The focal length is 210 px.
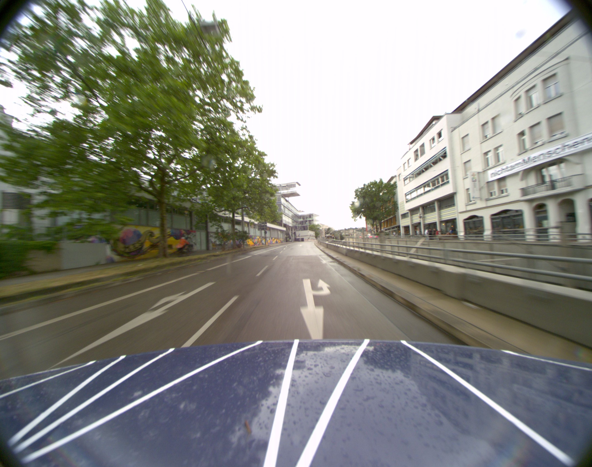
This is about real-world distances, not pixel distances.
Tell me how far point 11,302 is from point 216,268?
7.18m

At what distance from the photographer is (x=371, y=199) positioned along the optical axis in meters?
61.2

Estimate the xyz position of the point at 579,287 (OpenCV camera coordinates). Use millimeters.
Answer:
(11439, 2091, 8414)

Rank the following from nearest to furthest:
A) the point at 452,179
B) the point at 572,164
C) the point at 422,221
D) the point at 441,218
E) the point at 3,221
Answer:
the point at 3,221, the point at 572,164, the point at 452,179, the point at 441,218, the point at 422,221

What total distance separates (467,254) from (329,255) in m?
9.23

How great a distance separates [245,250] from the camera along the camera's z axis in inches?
942

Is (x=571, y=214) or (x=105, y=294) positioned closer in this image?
(x=105, y=294)

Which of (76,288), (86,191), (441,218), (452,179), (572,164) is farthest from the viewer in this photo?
(441,218)

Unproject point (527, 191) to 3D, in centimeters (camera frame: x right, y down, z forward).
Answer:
(2221, -423, 2005)

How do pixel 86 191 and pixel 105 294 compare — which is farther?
pixel 86 191

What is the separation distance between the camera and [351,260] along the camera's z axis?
12.3 m

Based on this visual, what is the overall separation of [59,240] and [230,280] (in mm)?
17559

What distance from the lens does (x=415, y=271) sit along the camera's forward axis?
5764 millimetres

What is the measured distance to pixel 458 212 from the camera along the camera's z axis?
28.9 m

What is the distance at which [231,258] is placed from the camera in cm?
1808

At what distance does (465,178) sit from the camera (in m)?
27.2

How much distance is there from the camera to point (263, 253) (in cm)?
2109

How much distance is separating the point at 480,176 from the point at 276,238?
42403mm

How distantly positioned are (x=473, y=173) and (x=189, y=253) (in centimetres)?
3333

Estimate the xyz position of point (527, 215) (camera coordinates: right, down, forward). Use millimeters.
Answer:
(22183, -1943, 20059)

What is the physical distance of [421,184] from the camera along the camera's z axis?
37.1 meters

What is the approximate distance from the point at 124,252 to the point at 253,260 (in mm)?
10886

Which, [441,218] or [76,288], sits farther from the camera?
[441,218]
